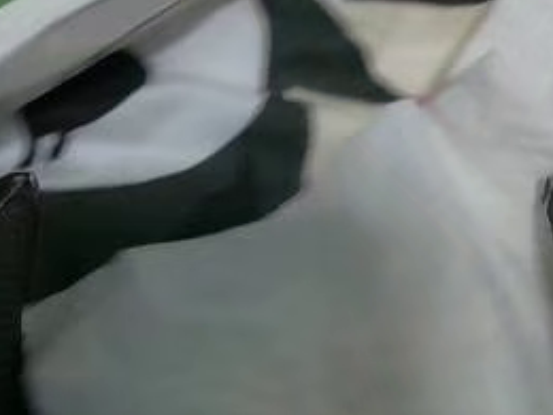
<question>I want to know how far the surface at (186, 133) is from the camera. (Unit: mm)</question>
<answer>roughly 127 millimetres</answer>
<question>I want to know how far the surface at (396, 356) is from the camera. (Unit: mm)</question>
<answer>roughly 100 millimetres</answer>
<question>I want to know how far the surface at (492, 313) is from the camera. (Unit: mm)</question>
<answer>roughly 104 millimetres</answer>
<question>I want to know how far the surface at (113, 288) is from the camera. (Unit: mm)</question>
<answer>roughly 105 millimetres</answer>
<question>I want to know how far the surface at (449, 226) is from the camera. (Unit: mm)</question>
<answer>roughly 107 millimetres</answer>
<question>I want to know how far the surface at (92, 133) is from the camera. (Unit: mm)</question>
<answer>roughly 123 millimetres</answer>
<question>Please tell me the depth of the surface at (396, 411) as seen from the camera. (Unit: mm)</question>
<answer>roughly 98 millimetres</answer>
